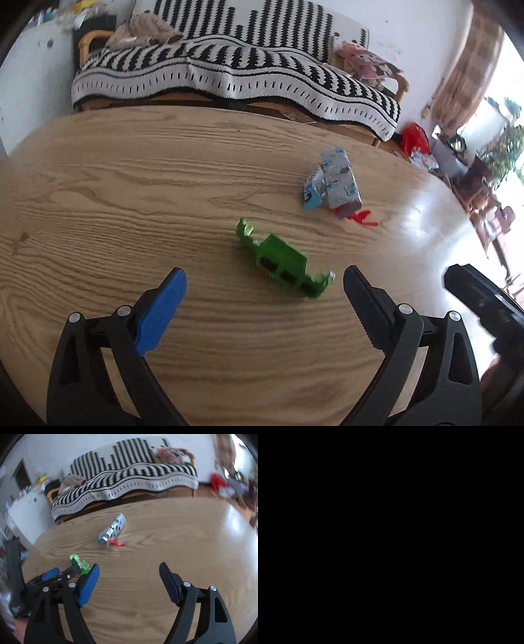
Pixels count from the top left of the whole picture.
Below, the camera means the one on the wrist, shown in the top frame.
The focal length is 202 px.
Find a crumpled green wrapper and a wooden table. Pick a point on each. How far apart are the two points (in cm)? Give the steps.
Crumpled green wrapper: at (283, 262), depth ≈ 12.8 cm
Wooden table: at (131, 197), depth ≈ 16.8 cm
Difference in the image plane ≈ 15.1 cm
Depth difference = 16.8 - 12.8 = 4.0 cm
Straight-line distance = sqrt(difference in the image plane^2 + depth difference^2) = sqrt(15.1^2 + 4.0^2) = 15.6 cm
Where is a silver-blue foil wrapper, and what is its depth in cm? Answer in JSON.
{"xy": [337, 183], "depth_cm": 19.5}
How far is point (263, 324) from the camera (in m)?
0.130
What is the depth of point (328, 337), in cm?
13.0
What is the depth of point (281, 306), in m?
0.141
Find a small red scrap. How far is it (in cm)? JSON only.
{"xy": [358, 217], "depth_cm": 21.5}
